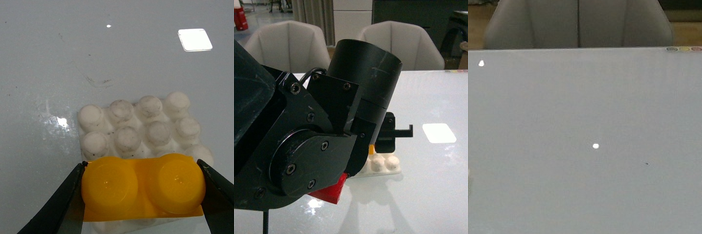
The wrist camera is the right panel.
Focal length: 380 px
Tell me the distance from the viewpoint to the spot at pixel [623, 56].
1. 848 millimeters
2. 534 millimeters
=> 1
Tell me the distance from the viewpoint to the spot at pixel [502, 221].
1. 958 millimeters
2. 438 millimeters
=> 2
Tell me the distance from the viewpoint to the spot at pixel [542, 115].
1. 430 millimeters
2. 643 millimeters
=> 2
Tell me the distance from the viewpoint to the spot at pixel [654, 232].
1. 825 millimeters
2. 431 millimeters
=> 2
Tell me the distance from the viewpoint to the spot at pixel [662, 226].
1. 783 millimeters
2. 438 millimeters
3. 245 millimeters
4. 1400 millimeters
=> 2
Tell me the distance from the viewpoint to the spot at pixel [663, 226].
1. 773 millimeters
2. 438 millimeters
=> 2
